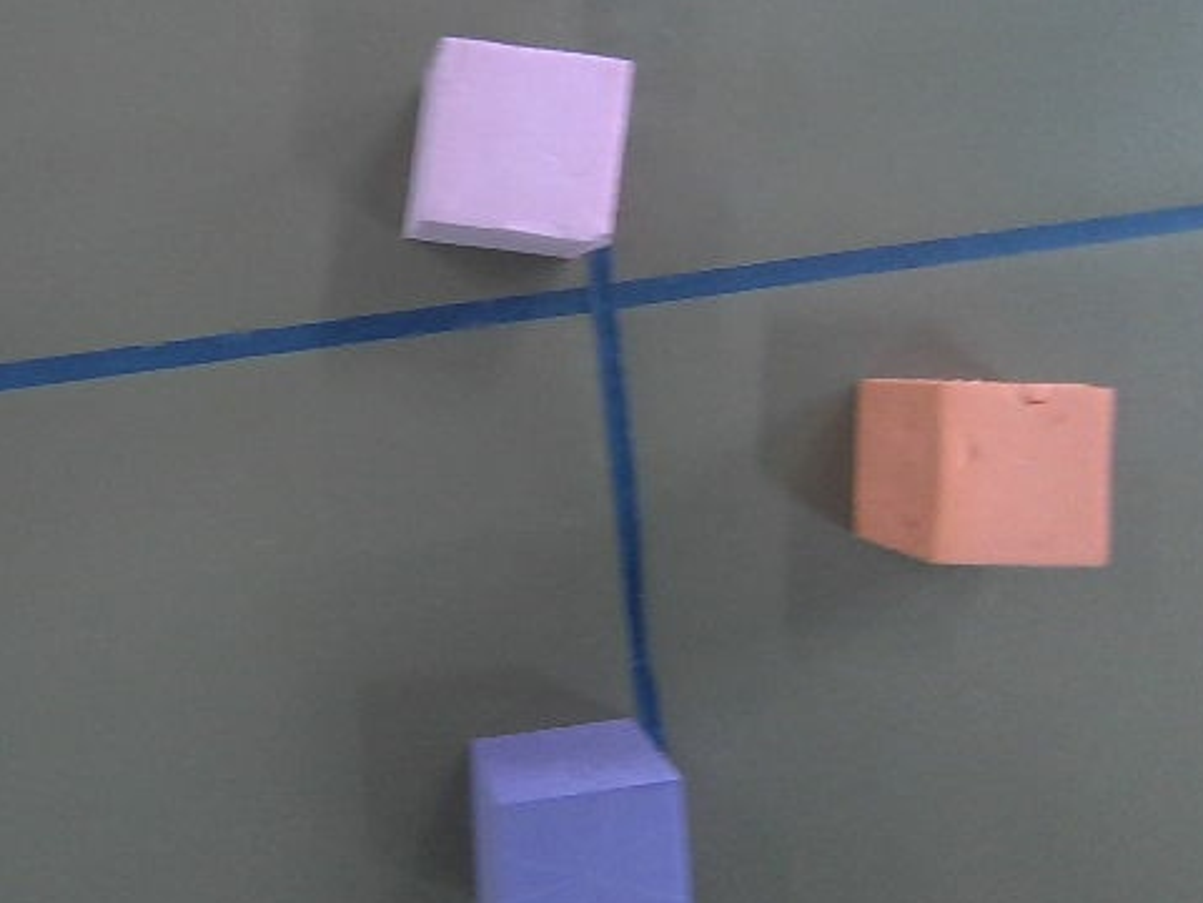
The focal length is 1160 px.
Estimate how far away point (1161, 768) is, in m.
0.447
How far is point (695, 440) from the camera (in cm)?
43.3
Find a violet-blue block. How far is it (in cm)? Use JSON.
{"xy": [577, 821], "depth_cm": 35.8}
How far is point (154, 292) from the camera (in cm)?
41.5
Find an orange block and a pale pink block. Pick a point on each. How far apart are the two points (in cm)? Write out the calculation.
Orange block: at (983, 467), depth ≈ 38.2 cm
Pale pink block: at (515, 144), depth ≈ 37.0 cm
Gap in the image plane ≈ 18.7 cm
Depth gap = 38.2 - 37.0 = 1.2 cm
Straight-line distance = sqrt(gap in the image plane^2 + depth gap^2) = sqrt(18.7^2 + 1.2^2) = 18.7 cm
